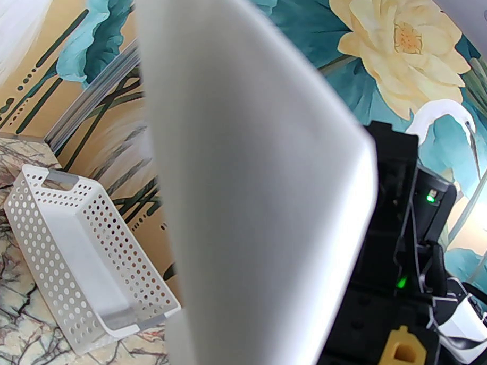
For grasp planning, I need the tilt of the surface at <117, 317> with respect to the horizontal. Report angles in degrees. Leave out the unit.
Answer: 2
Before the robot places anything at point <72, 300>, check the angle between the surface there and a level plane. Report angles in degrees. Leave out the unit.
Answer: 85
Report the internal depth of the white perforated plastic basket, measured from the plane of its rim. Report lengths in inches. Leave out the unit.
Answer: 3.2
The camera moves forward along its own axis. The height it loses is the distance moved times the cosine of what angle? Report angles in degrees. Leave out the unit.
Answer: 84
